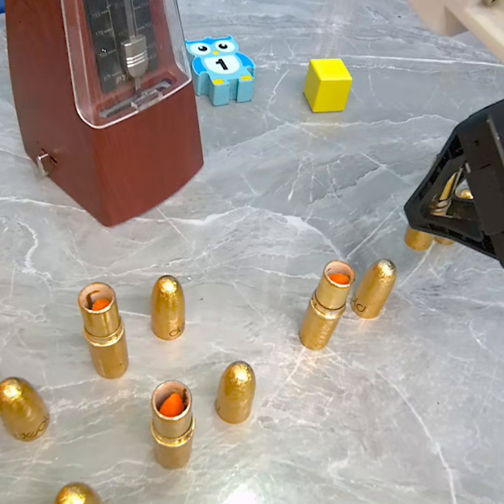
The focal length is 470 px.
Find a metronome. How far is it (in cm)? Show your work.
Location: (106, 102)
Edges: (9, 64), (181, 29)
Span in pixels = √((181 − 9)² + (64 − 29)²) = 176 px
Actual span ≈ 10.5 cm
Depth = focal length × actual span / span in pixels = 470 × 10.5 / 176 = 28.0 cm
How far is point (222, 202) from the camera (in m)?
0.339
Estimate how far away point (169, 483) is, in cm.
23.0
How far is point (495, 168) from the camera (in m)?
0.199
